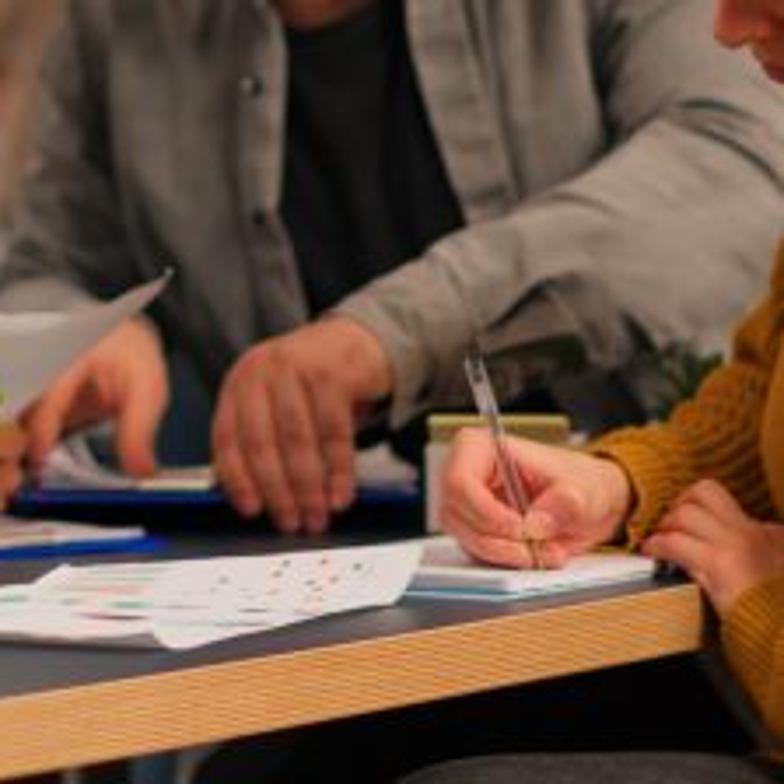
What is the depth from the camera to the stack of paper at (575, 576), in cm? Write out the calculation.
Edge pixels: (418, 564), (653, 579)
Physical size across the line of sight ≈ 14.8 cm
Size in pixels = √((653 - 418)² + (579 - 564)²) = 235 px
Focal length ≈ 5280 px
Depth = focal length · physical size / size in pixels = 5280 · 14.8 / 235 = 332.5 cm
